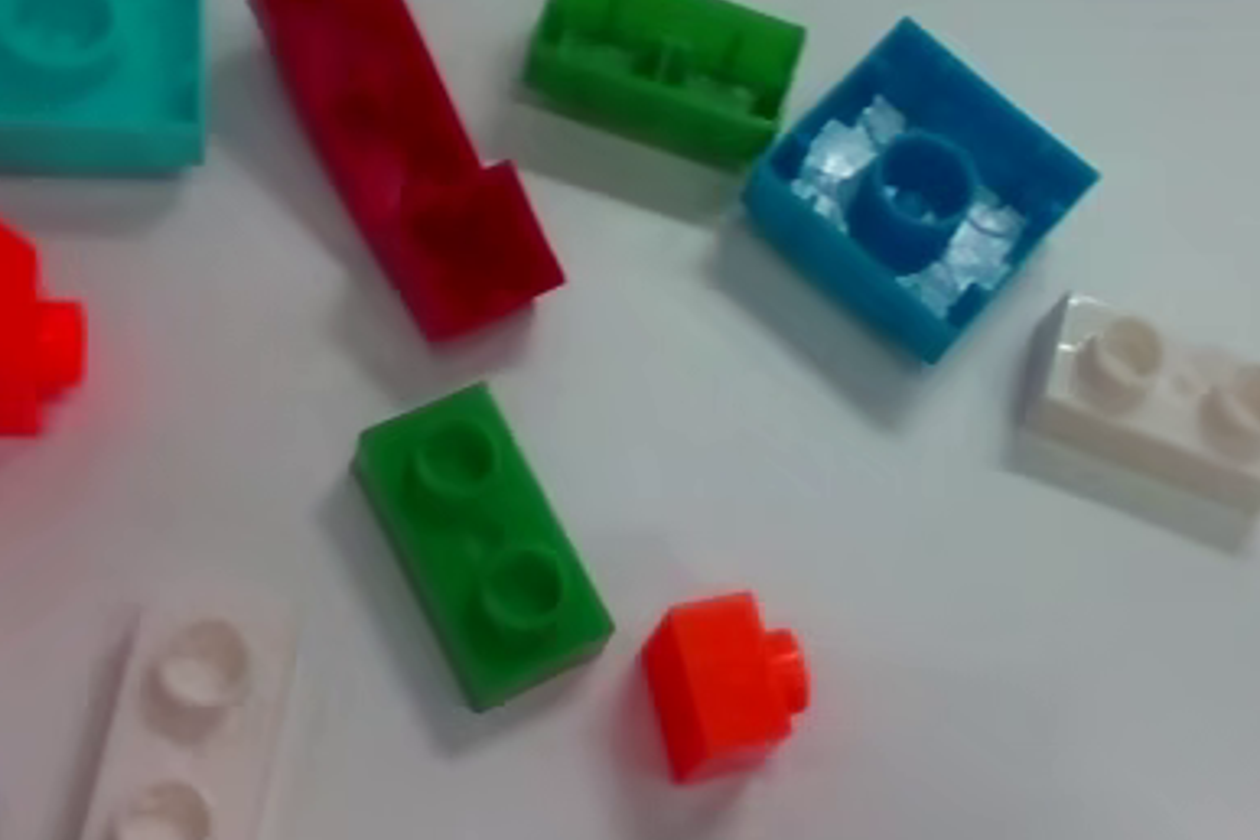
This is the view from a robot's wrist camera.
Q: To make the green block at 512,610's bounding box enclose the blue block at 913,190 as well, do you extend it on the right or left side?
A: right
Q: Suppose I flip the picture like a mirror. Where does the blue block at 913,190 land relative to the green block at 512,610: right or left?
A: left
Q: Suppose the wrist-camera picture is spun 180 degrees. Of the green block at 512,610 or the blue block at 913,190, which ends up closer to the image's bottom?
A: the blue block
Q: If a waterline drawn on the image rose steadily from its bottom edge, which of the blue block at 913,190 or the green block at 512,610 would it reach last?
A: the blue block
